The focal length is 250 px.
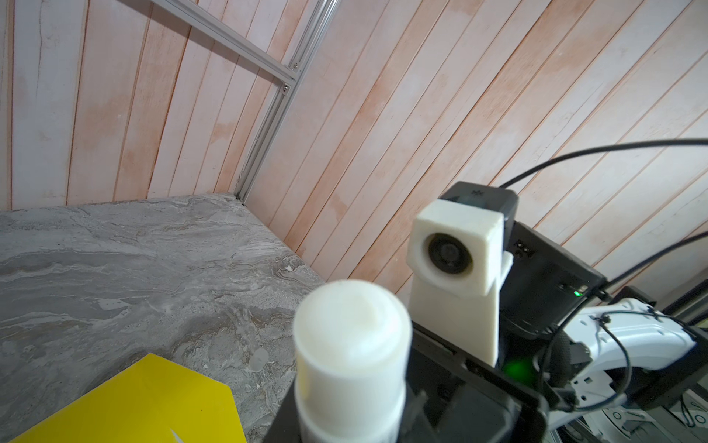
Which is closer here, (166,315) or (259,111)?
(166,315)

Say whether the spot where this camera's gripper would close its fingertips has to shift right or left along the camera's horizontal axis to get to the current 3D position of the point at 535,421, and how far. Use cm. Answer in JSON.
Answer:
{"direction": "right", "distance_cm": 8.3}

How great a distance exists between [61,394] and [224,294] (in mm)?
236

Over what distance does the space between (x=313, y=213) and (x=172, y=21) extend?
0.502 meters

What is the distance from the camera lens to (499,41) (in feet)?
1.852

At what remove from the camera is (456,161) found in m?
0.634

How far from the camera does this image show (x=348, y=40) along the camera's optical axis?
2.178ft

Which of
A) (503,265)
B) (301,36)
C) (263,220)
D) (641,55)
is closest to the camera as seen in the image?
(503,265)

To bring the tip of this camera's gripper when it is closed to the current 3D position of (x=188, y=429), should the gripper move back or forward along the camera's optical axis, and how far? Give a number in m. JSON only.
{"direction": "forward", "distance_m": 0.218}

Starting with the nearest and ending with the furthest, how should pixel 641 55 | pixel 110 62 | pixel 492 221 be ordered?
1. pixel 492 221
2. pixel 110 62
3. pixel 641 55

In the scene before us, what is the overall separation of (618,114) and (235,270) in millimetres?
877

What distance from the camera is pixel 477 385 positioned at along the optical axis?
0.114 meters

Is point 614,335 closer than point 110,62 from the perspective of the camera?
Yes

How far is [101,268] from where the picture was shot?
1.307 feet

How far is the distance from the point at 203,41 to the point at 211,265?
1.386ft

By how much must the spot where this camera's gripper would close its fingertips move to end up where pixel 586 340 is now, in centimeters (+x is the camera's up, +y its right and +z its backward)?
(-5.6, 24.6, -15.9)

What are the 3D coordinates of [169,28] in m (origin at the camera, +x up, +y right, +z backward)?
(0.329, -0.312, -0.437)

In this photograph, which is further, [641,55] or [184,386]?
[641,55]

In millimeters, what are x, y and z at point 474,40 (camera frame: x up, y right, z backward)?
(410, 299, -579)

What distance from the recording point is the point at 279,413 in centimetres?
6.6

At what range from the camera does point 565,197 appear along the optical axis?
57.1cm

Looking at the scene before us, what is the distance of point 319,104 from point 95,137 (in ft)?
1.631

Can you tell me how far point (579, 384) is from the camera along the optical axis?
1.082 feet

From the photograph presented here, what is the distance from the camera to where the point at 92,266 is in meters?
0.393

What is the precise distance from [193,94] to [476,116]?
25.70 inches

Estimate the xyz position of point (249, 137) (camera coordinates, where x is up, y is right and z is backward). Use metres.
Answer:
(0.255, -0.292, -0.744)

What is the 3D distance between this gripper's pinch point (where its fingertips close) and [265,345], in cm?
42.4
